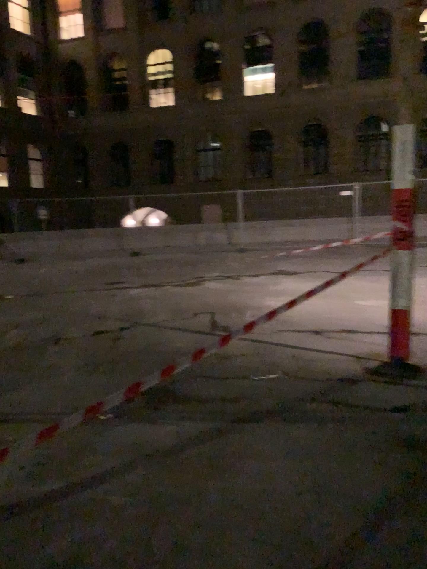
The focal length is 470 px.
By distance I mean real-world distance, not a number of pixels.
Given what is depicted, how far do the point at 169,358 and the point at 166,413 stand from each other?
1.28m

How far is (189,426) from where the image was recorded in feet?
10.4

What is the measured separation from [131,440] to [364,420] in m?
1.52

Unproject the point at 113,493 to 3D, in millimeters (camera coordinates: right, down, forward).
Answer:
(-519, 1127, 2479)

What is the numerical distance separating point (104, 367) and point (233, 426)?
185 centimetres

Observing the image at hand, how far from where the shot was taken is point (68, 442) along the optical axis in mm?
3088

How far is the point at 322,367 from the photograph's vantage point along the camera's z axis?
414 centimetres

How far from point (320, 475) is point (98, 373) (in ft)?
8.14

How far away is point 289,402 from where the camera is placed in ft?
11.3

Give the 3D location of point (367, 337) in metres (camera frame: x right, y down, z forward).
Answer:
(1.59, 0.62, 4.89)

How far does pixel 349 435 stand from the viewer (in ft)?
9.49

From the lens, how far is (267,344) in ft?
16.1

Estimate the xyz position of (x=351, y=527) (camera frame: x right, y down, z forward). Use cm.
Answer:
(61, 110, 209)

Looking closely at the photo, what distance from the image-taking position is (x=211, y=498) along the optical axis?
93.7 inches

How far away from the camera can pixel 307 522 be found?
2.14 metres

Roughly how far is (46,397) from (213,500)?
200 centimetres

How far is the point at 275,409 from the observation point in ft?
11.0
